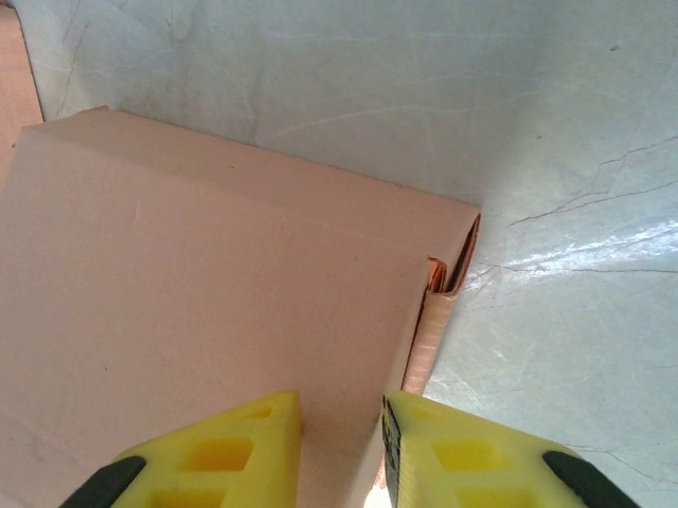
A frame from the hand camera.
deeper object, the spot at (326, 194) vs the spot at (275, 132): The spot at (275, 132)
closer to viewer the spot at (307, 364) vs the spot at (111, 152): The spot at (307, 364)
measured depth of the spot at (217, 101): 14.4 cm
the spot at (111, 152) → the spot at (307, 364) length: 8.7 cm
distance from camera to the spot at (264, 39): 12.4 cm
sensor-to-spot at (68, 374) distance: 12.1 cm
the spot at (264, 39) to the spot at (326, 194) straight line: 5.2 cm
